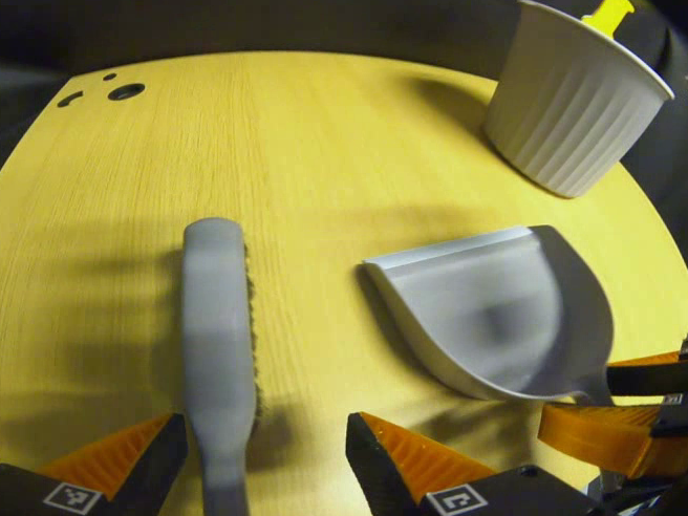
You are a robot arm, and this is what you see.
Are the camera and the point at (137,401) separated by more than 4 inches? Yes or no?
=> Yes
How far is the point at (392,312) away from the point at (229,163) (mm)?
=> 200 millimeters
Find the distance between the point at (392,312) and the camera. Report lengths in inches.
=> 8.8 inches
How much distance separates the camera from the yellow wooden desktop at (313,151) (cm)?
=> 30.6 centimeters
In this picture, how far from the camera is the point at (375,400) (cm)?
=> 19.4 centimeters
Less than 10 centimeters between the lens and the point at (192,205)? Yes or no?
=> No
